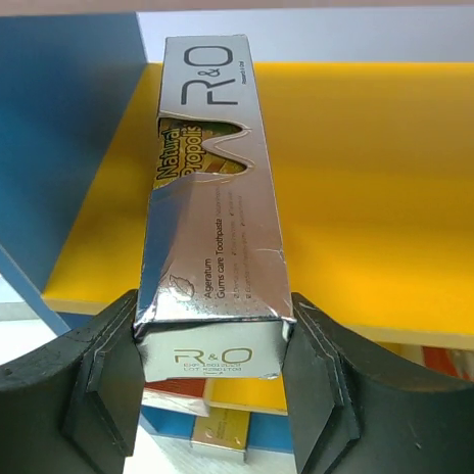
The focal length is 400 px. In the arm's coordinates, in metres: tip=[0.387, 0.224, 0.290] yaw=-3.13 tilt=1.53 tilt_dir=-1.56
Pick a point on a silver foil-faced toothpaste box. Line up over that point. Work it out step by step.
Silver foil-faced toothpaste box: at (214, 314)
Going straight down, the gripper lands at: (207, 294)
Offset right in the image ≈ 0.005 m
Offset up in the image ≈ -0.022 m
Image right, in the arm's axes = (cos(yaw), sin(yaw)) = (cos(-3.13), sin(-3.13)) = (-1.000, -0.012)
Image up, in the arm's axes = (-sin(yaw), cos(yaw)) = (0.012, -1.000)
Move = offset right * image right + offset up * image up = 0.005 * (-1.000, -0.012) + (-0.022) * (0.012, -1.000) = (-0.005, 0.022) m
Goal = tip + move = (0.387, 0.224) + (-0.005, 0.022) = (0.382, 0.246) m
Distance to move = sqrt((-0.005)^2 + 0.022^2) = 0.023 m
Lined up already (within 0.02 m)? 0.023 >= 0.02, so no
